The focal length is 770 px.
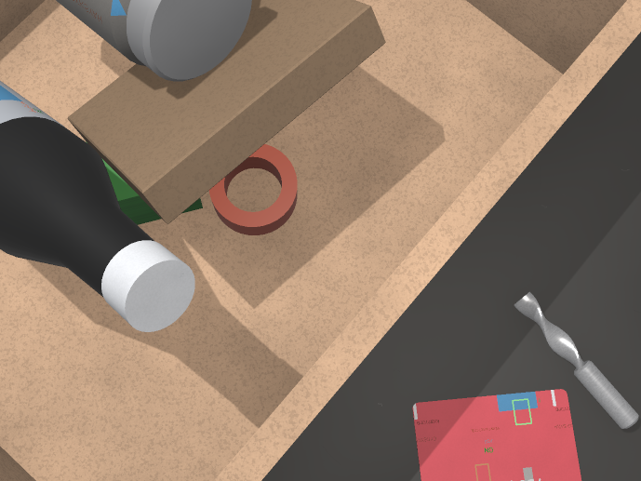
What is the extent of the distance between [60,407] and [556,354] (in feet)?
0.90

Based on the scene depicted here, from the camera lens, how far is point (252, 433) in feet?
1.36

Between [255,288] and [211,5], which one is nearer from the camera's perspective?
[211,5]

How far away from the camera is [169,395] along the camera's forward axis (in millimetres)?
418

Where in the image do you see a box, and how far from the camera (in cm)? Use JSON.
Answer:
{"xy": [230, 98], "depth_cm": 33.7}

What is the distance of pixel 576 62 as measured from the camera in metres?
0.34

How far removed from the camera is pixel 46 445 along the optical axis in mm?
410

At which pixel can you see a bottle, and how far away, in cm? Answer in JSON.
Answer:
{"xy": [50, 197], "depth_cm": 31.0}

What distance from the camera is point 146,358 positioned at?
0.42 meters

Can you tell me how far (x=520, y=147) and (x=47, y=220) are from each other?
199 millimetres

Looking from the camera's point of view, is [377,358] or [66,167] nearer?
[66,167]

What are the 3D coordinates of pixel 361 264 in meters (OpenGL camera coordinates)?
(0.023, -0.014, -0.439)

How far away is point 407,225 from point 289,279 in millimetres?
75

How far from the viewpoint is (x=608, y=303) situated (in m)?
0.44

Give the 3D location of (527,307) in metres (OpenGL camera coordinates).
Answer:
(0.115, -0.037, -0.431)

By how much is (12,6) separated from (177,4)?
0.19 meters

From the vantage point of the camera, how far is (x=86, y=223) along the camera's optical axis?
29.9cm

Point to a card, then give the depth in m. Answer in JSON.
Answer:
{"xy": [496, 447], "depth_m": 0.419}

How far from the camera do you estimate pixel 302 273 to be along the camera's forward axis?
437 millimetres
